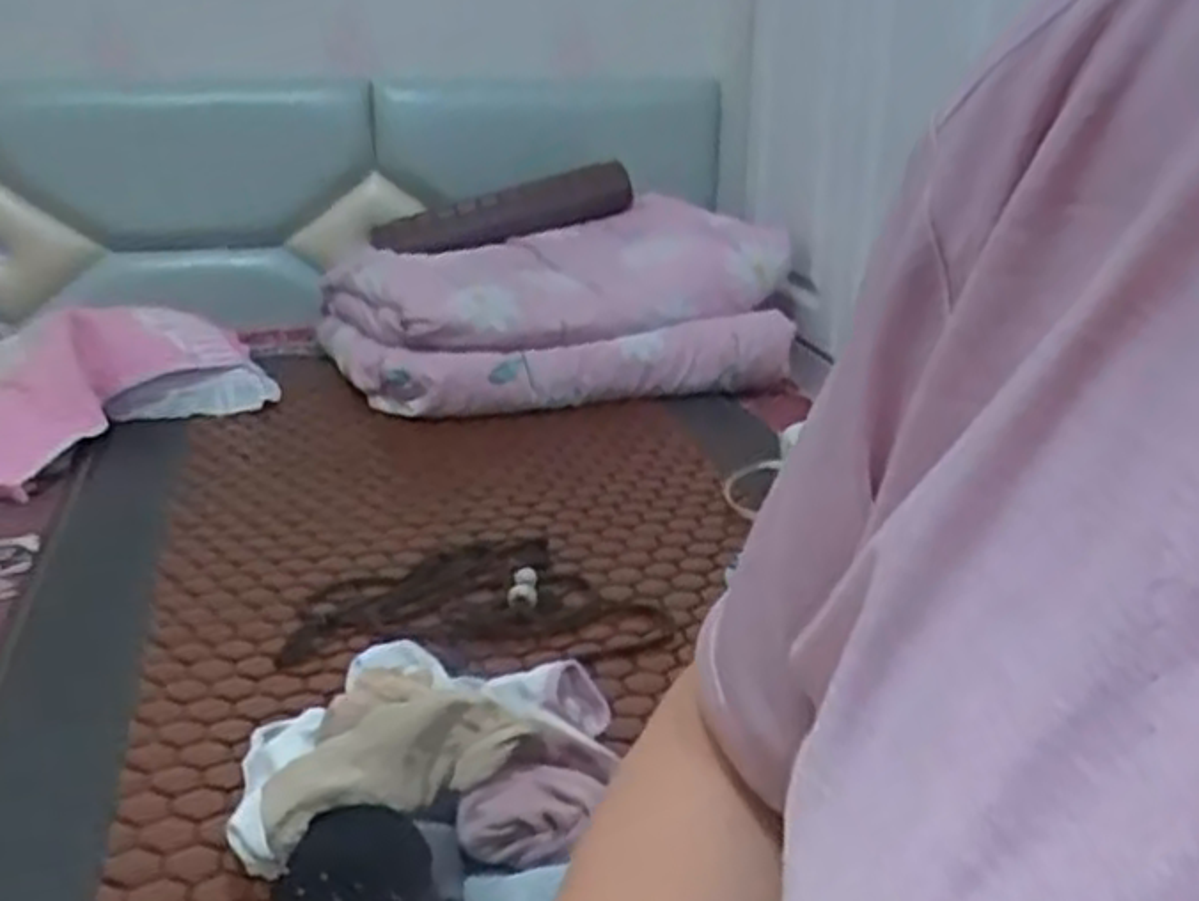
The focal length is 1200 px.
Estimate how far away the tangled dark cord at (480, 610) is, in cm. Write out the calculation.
Edge pixels: (286, 637), (674, 630)
Actual size ~ 32.4 cm
Apparent size = sqrt((674 - 286)**2 + (637 - 630)**2) = 388 px
Distance from the camera = focal length * actual size / apparent size = 1200 * 32.4 / 388 = 100.2 cm
